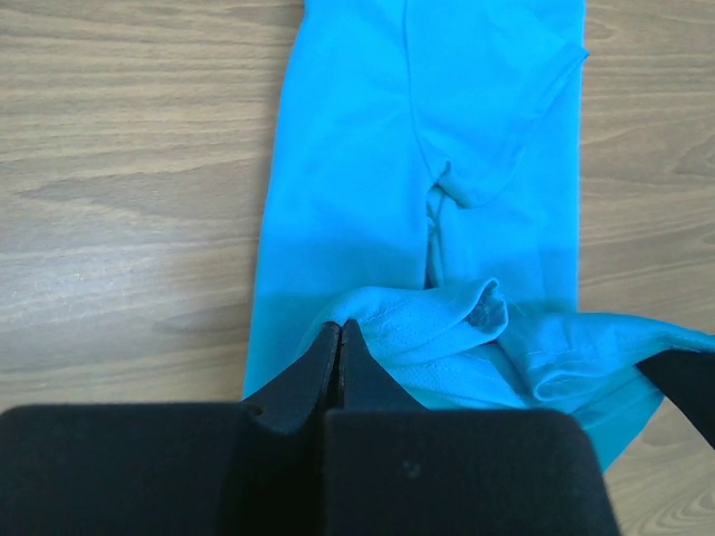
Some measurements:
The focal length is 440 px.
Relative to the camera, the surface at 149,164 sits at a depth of 0.224 m.
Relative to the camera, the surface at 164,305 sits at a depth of 0.227 m.
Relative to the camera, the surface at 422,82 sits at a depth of 0.259 m.
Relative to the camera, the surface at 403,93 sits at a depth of 0.251 m.
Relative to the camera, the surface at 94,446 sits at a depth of 0.031 m.
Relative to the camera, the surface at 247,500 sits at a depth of 0.041 m.
